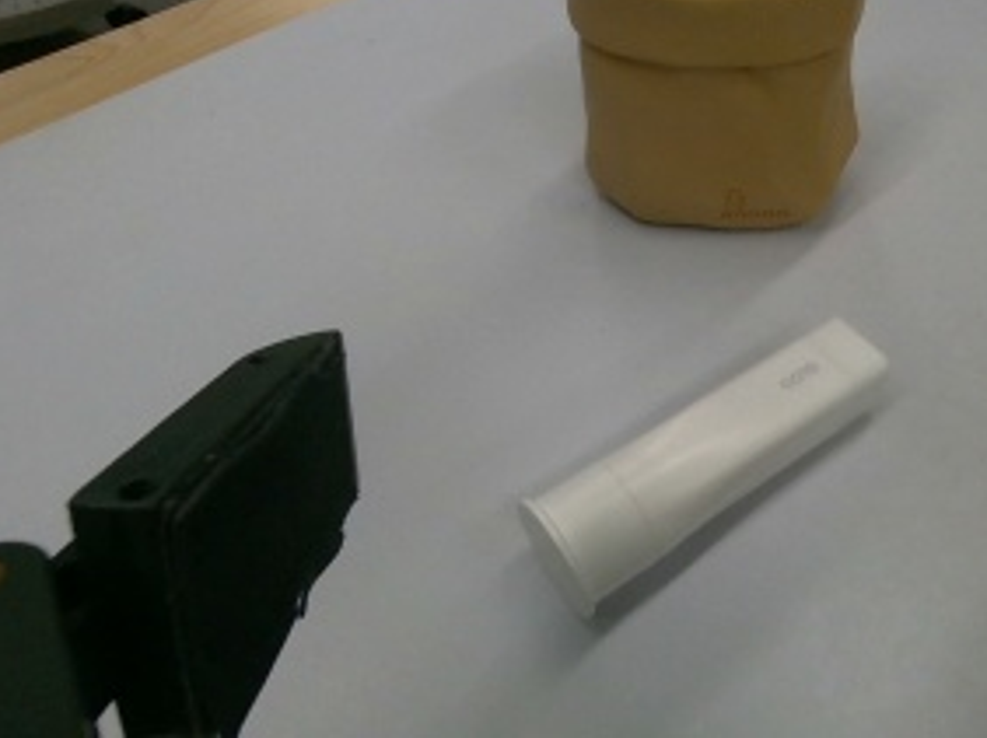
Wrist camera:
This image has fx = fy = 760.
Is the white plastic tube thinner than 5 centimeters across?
yes

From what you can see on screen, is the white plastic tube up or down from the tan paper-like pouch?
down

